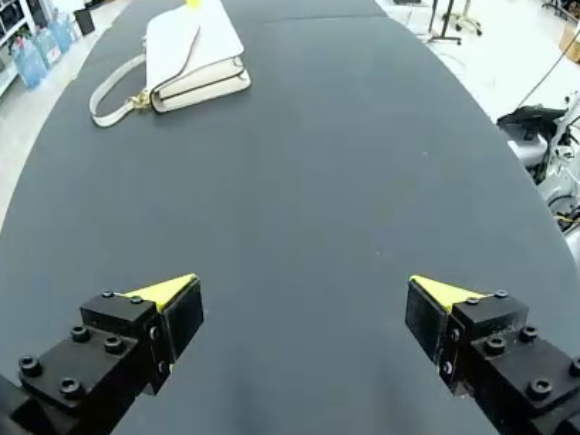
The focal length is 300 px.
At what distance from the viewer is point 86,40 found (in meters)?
2.501

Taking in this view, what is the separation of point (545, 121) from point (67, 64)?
3.830 meters

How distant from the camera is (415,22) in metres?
1.752

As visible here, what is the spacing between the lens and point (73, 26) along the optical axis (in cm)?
237.5

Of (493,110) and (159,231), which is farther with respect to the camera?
(493,110)

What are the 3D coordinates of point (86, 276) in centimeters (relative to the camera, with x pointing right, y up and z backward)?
(-20.6, -6.7, -25.1)

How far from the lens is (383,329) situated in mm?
221

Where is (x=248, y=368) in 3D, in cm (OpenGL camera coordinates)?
(-3.3, -11.8, -21.1)

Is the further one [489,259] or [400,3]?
[400,3]

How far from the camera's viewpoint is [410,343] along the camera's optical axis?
0.213m

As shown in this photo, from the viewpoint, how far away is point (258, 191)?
0.966 ft

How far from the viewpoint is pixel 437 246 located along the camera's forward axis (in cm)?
25.3

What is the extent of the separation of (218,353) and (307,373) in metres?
0.071

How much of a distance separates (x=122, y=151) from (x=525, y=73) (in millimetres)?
2852

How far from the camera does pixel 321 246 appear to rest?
0.262m

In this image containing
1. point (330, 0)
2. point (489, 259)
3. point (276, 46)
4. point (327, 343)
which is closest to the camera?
point (327, 343)

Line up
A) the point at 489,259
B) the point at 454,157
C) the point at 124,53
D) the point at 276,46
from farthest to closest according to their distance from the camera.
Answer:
the point at 124,53 > the point at 276,46 > the point at 454,157 > the point at 489,259

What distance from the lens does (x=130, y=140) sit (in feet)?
1.132

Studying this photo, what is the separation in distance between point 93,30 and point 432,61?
13.312 ft

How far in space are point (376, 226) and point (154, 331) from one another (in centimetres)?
22.5

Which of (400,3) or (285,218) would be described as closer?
(285,218)

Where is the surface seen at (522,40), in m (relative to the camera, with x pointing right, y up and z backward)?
(2.536, 1.824, -2.100)

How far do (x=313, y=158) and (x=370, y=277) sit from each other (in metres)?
0.139
